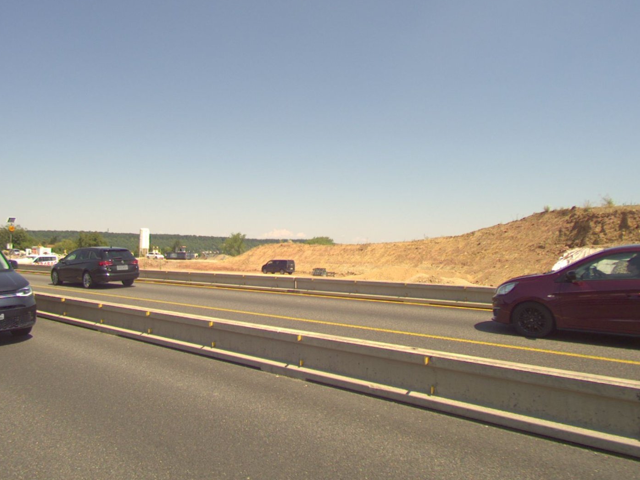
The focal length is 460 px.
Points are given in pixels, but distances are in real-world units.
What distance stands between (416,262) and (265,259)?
28391 millimetres

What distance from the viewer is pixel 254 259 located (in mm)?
76130

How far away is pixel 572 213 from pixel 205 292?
38574 millimetres

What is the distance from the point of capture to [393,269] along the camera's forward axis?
1947 inches

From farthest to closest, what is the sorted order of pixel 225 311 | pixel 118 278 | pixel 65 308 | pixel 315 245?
pixel 315 245 → pixel 118 278 → pixel 225 311 → pixel 65 308

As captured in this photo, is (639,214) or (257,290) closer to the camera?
(257,290)

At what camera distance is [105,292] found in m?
14.8

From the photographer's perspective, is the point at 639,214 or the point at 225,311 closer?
the point at 225,311

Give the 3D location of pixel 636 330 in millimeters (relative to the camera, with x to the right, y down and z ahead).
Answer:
(4358, 1222, 6833)

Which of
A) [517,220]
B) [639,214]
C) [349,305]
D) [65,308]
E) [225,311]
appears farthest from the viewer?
[517,220]

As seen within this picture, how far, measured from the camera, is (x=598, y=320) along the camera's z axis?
7.06 m

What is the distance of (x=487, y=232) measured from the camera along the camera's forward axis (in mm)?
51539

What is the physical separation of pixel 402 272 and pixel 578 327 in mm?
41930

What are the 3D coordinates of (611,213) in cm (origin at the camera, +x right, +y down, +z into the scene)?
(2204, -194, 3724)

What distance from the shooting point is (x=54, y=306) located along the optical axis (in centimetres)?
896

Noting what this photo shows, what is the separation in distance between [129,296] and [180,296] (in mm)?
1682

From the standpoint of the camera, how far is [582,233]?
38572mm

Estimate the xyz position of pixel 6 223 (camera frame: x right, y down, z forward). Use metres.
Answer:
(-22.55, -1.18, 30.68)

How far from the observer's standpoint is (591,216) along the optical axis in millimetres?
38290

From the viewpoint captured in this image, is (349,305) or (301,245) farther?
(301,245)

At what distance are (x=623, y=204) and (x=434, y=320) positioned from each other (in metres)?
39.2

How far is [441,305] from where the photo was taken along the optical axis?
37.6 feet

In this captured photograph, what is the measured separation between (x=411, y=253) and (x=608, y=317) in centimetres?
5102
